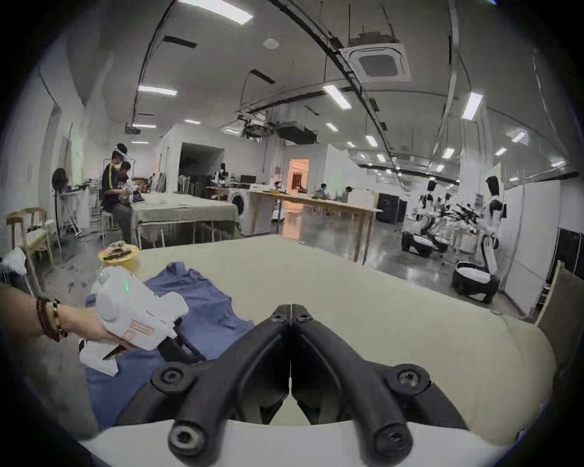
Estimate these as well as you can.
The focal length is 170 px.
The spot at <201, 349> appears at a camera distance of 28.1 cm.
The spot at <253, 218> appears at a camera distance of 261.9 cm.
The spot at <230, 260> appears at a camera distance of 75.5 cm.
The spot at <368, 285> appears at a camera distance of 67.8 cm.
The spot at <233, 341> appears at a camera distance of 32.9 cm.
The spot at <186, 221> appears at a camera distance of 149.1 cm.
